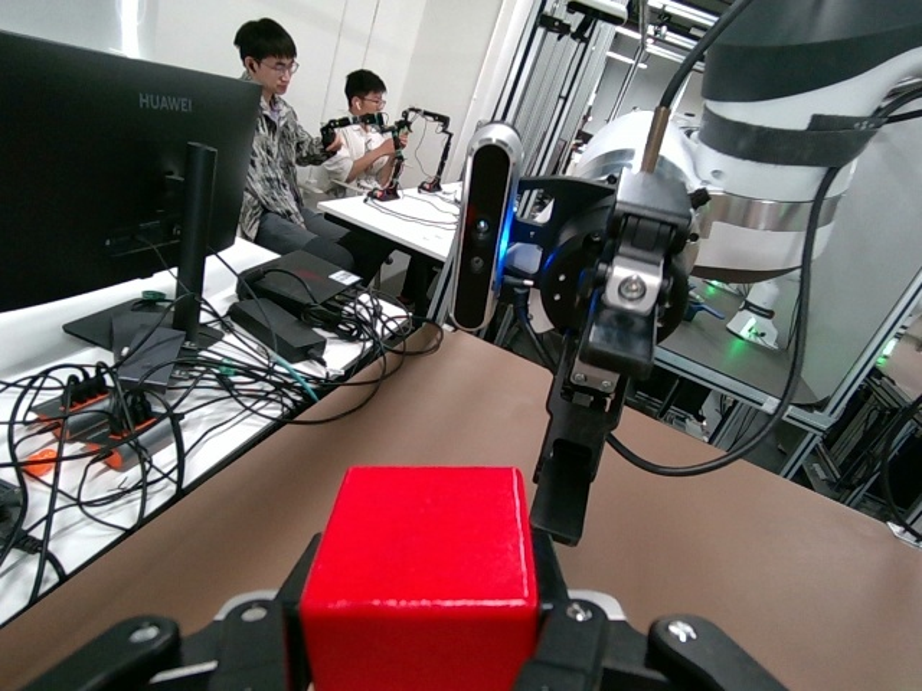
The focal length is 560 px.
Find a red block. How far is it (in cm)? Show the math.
Location: (421, 598)
Edge pixels: (309, 578), (535, 578)
Size in the image = 535 - 309 = 226 px
True size: about 4.8 cm
Distance from the camera = focal length * true size / size in the image = 560 * 4.8 / 226 = 11.9 cm
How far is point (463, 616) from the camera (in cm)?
11.0
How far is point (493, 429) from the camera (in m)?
1.05
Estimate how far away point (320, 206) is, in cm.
213.2
